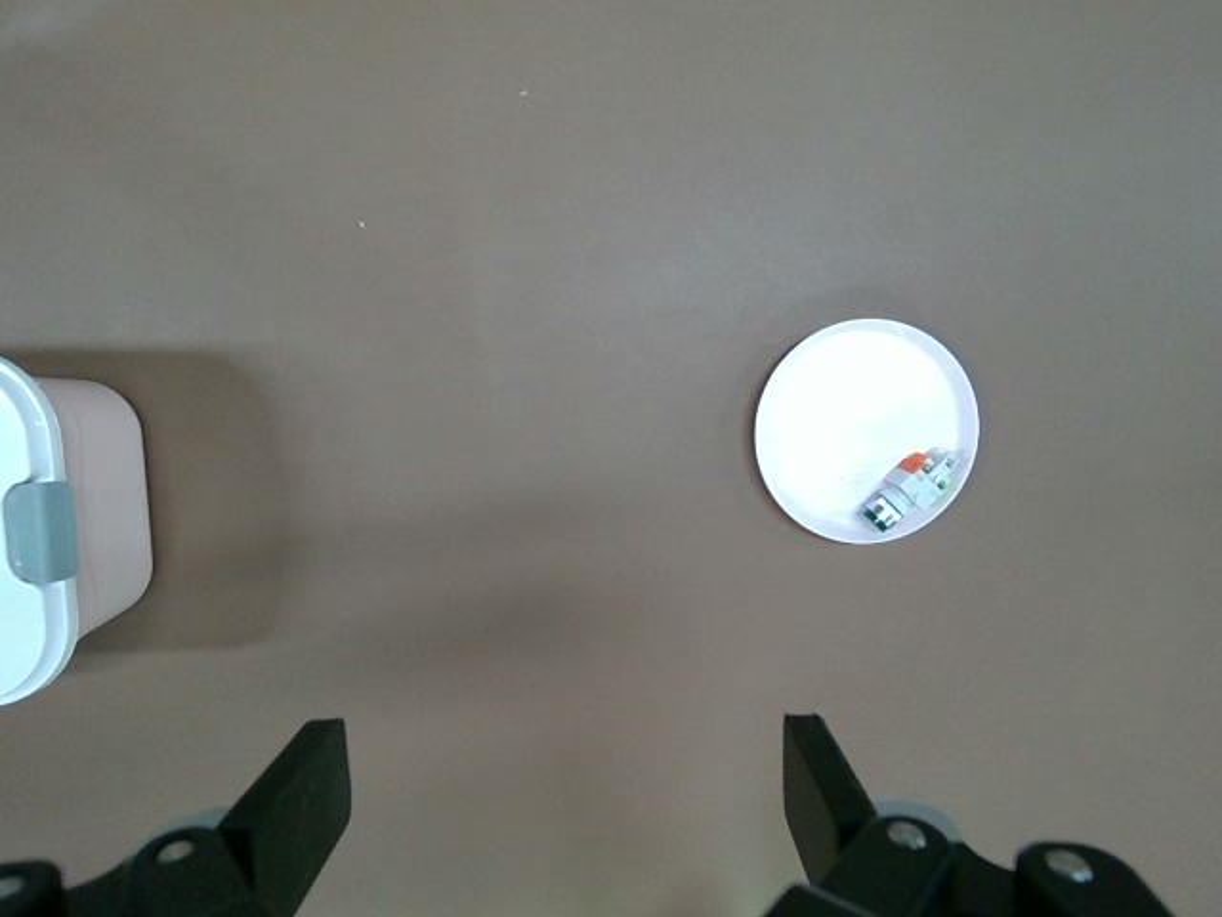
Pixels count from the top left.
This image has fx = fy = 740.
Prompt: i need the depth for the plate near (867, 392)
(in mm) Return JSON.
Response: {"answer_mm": 613}

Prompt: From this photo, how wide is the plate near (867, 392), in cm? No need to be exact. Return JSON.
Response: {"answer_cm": 19}

